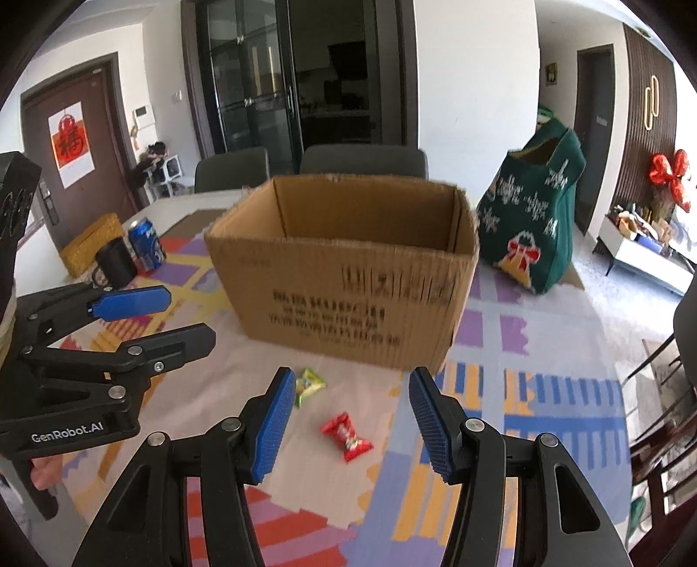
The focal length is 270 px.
**Question:** Distance of the spot at pixel column 239, row 251 relative to the apparently empty open cardboard box at column 349, row 301 in mm? Roughly is fine.
**Answer:** It comes to 102 millimeters.

**Question:** does the apparently empty open cardboard box at column 349, row 301 sit closer to the lens than the spot at pixel column 221, row 375 does
**Answer:** yes

**Question:** What's the range from the camera to the spot at pixel column 245, row 319 in mm? Roughly is fine.
**Answer:** The camera is 286 millimeters from the spot at pixel column 245, row 319.

**Question:** Which is further off, the spot at pixel column 239, row 251 or the spot at pixel column 179, row 243?
**Answer:** I think the spot at pixel column 179, row 243.

